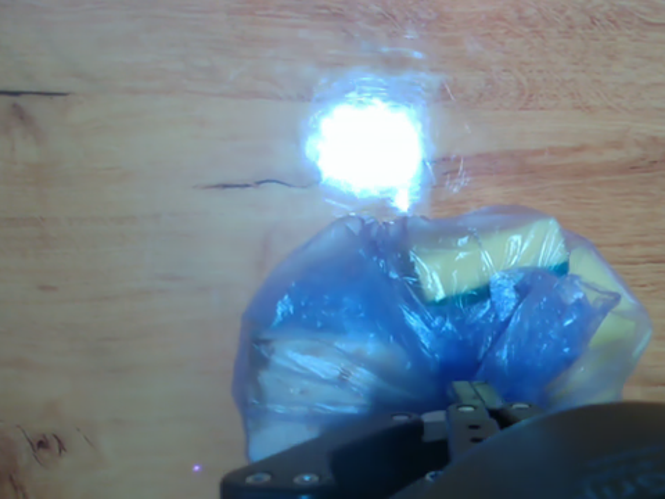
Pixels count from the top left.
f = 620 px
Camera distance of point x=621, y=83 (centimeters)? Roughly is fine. around 39 centimeters
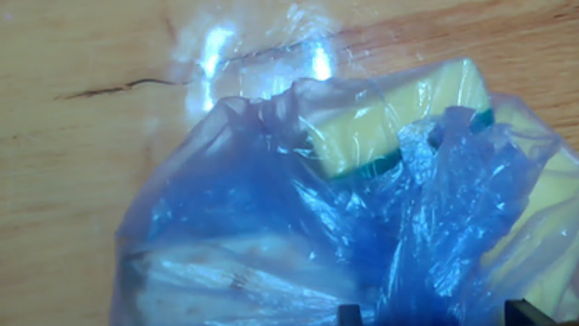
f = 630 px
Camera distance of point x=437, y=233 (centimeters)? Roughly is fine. around 19 centimeters
